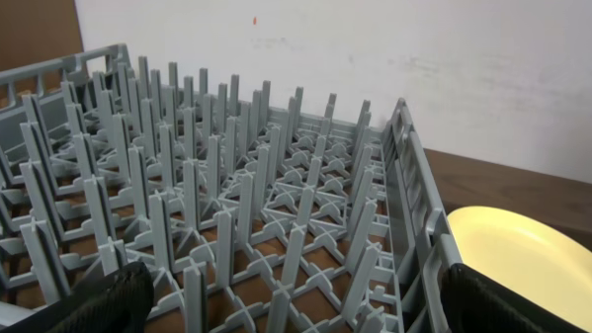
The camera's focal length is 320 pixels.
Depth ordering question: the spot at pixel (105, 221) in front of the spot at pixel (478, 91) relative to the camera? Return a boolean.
true

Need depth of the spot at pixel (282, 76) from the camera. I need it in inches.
23.1 inches

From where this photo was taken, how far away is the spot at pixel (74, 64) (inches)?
17.7 inches

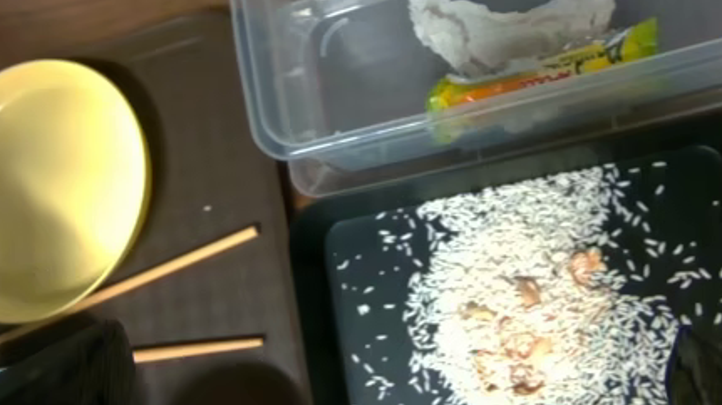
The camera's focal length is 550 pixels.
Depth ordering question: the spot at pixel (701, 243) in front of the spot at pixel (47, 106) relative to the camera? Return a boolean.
true

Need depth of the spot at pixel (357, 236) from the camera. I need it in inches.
13.8 inches

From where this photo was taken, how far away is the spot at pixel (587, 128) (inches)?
12.7 inches

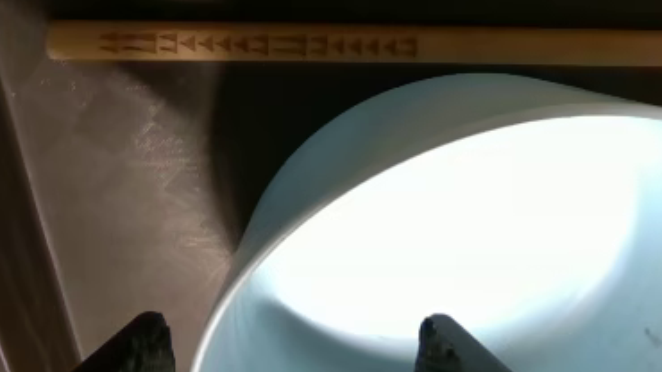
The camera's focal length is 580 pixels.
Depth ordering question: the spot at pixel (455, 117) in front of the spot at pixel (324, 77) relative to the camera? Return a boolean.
true

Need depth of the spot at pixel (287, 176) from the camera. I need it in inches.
4.8 inches

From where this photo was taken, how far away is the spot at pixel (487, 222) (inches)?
5.6 inches

